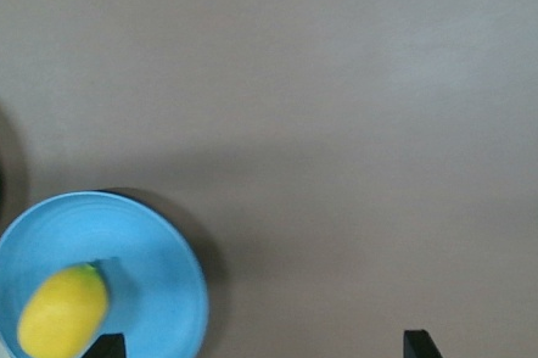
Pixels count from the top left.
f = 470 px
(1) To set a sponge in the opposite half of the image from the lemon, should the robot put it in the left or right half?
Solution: right
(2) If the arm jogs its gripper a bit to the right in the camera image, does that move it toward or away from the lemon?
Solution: away from
